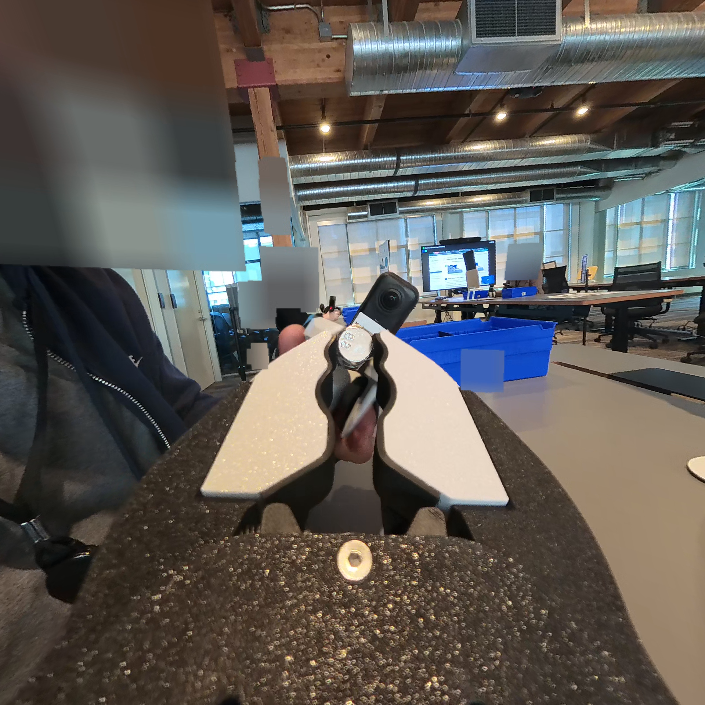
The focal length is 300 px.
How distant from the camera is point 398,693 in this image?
38 millimetres

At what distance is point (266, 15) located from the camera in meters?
2.539

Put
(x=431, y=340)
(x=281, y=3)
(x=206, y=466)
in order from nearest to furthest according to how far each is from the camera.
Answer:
(x=206, y=466), (x=431, y=340), (x=281, y=3)

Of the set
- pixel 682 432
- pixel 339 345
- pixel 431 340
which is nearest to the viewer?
pixel 339 345

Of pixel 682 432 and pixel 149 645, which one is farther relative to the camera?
pixel 682 432

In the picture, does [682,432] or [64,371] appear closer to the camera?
[64,371]

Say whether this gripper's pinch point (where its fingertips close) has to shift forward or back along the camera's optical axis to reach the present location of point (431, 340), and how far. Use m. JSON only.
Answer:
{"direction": "forward", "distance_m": 0.368}

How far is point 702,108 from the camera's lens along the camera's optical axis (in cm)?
434.7

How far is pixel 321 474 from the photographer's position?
0.072 metres

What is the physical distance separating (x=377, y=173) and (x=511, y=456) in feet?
17.721

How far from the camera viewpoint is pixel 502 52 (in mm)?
2186

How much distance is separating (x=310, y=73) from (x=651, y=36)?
109.24 inches

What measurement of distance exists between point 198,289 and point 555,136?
230.44 inches

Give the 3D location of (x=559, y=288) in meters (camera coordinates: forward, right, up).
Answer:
(4.084, 2.862, 0.890)

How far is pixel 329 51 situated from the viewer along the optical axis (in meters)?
2.669

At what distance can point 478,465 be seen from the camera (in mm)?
71

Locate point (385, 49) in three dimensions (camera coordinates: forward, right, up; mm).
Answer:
(2154, 242, 2210)

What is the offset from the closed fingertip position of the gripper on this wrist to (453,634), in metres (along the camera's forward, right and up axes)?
(-0.102, 0.014, -0.049)

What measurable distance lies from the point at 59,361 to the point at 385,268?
93.59 inches

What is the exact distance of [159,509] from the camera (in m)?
0.060

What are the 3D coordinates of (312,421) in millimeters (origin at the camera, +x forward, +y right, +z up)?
(81, -11, -19)

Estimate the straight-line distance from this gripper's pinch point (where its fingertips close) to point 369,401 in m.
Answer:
0.059

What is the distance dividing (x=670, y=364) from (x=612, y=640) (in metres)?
0.773

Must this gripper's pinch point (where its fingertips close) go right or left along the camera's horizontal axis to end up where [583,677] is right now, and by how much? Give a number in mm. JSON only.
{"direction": "right", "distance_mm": 30}

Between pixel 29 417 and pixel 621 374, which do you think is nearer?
pixel 29 417

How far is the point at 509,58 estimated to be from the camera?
2.256 metres

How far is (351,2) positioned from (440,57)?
114.2cm
